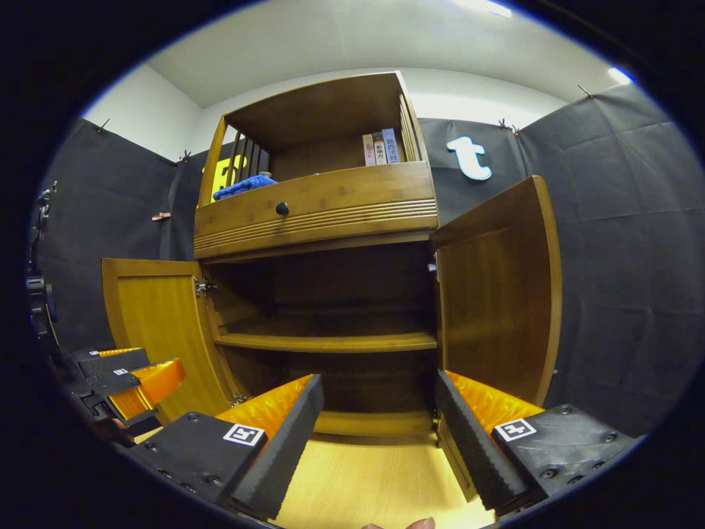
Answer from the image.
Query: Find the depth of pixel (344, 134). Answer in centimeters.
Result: 78.0 centimeters
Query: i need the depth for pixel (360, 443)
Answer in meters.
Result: 0.468 meters
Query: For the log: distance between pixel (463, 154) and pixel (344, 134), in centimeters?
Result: 56.4 centimeters
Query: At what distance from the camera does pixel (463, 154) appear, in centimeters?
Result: 90.2 centimeters
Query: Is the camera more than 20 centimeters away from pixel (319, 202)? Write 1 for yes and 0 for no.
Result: 1
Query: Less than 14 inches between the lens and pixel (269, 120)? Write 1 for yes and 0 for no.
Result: 0
